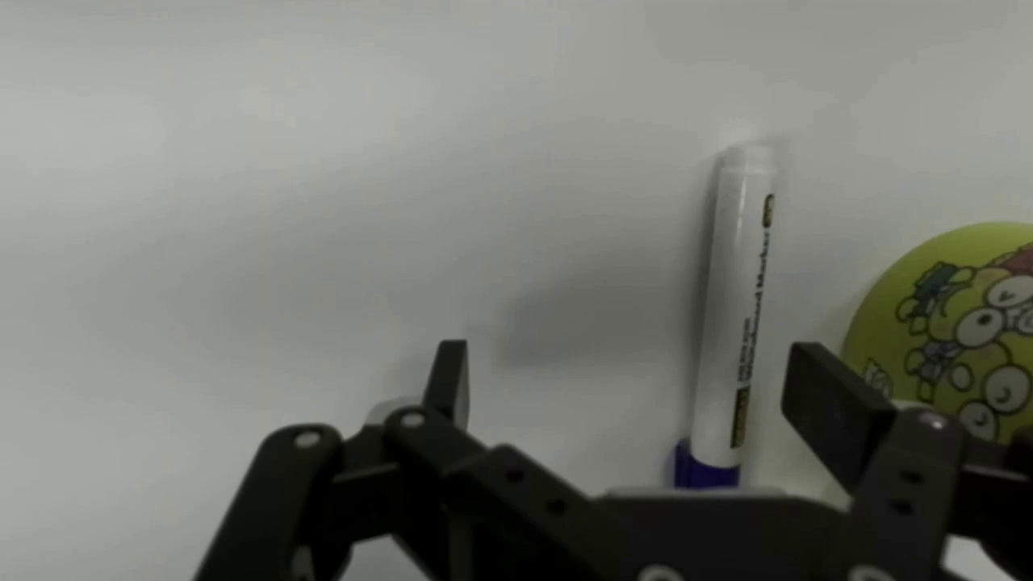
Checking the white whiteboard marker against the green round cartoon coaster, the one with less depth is the green round cartoon coaster.
